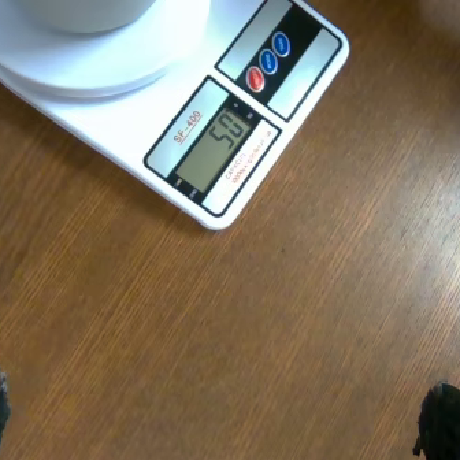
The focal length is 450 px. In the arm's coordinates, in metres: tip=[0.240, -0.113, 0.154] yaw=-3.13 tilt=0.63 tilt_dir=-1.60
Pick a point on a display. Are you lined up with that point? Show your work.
Display: pixel (218, 143)
Going straight down, the gripper lands at: (210, 354)
Offset right in the picture ~ 0.002 m
Offset up in the picture ~ 0.123 m
Picture right, in the arm's axes = (cos(yaw), sin(yaw)) = (cos(-3.13), sin(-3.13)) = (-1.000, -0.012)
Picture up, in the arm's axes = (-sin(yaw), cos(yaw)) = (0.012, -1.000)
Move = offset right * picture right + offset up * picture up = 0.002 * (-1.000, -0.012) + 0.123 * (0.012, -1.000) = (-0.001, -0.123) m
Goal = tip + move = (0.240, -0.113) + (-0.001, -0.123) = (0.239, -0.236) m
Distance to move = sqrt((-0.001)**2 + (-0.123)**2) = 0.123 m
Lined up (within 0.02 m)? 0.123 >= 0.02, so no
